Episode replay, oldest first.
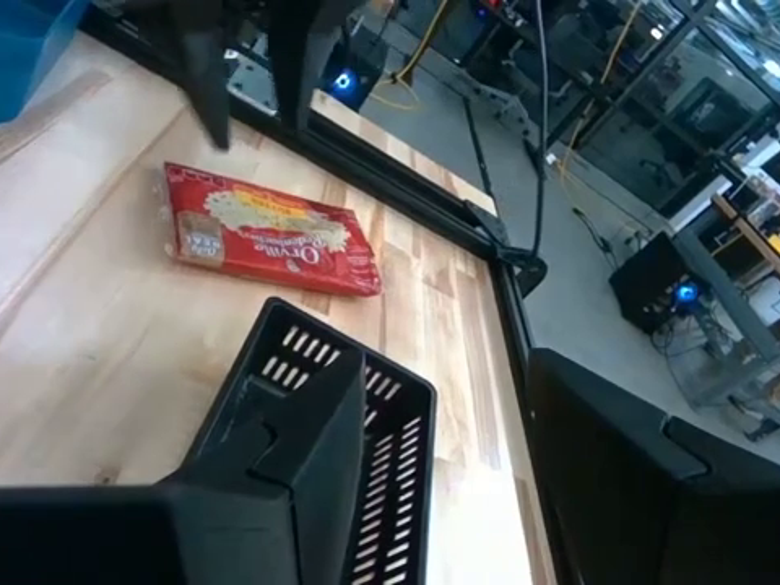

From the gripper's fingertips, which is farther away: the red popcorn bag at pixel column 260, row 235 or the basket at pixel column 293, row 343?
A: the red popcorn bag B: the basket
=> A
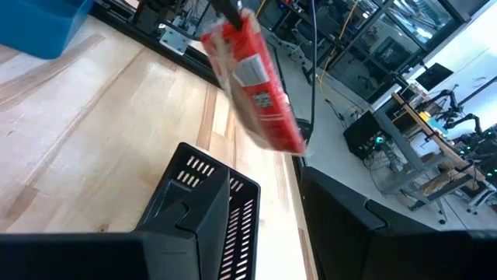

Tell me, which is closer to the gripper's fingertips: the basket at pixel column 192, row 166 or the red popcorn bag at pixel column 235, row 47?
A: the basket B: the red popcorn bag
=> B
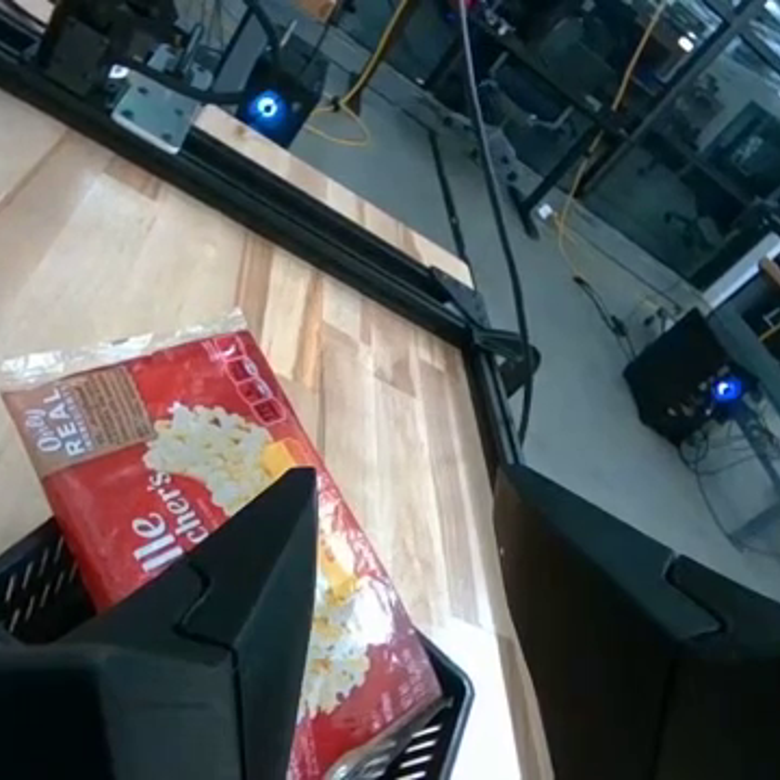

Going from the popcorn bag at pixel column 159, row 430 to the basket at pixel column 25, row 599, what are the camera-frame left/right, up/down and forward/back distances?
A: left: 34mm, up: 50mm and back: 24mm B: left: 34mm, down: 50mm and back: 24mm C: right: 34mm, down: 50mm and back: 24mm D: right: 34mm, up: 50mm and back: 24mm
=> B
